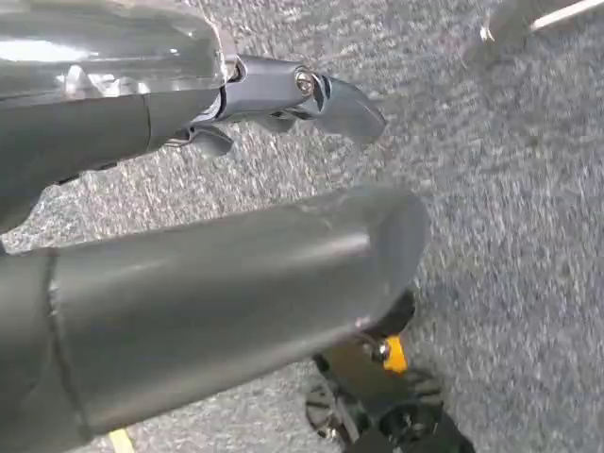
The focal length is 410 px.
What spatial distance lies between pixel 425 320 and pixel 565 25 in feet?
0.544

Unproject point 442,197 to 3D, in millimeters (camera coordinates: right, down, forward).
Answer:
(76, -16, 223)

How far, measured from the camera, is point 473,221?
222 millimetres

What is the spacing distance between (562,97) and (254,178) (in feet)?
0.541

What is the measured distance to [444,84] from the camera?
21.1 cm

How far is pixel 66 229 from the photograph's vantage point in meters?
0.262

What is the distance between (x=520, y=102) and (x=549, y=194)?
0.050 metres

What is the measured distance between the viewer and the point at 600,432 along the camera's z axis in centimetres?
22.9

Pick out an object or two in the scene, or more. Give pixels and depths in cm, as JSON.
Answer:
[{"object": "carpet floor", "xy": [560, 235], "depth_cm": 21.5}]

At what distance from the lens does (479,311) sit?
230 millimetres

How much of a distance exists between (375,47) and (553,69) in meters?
0.087

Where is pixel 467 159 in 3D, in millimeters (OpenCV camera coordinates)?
(87, -36, 217)

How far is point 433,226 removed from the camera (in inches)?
8.90

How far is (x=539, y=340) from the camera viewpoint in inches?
8.90

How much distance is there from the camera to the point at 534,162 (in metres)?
0.211
